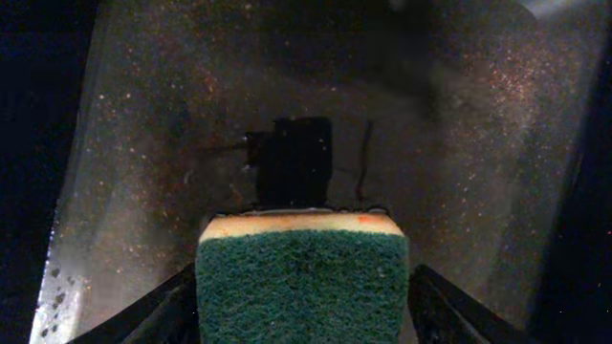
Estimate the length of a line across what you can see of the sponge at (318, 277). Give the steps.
True span ≈ 5.3 cm
Opposite edges: (197, 279), (407, 277)
Span in the image = √((407 − 197)² + (279 − 277)²) = 210 px
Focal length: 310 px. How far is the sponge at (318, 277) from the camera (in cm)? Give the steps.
Depth = focal length × true span ÷ span in the image = 310 × 5.3 ÷ 210 = 7.8 cm
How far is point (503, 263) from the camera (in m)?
0.115
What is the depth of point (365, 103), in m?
0.107
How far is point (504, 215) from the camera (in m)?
0.114
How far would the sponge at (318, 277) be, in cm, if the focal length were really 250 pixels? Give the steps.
Depth = focal length × true span ÷ span in the image = 250 × 5.3 ÷ 210 = 6.3 cm
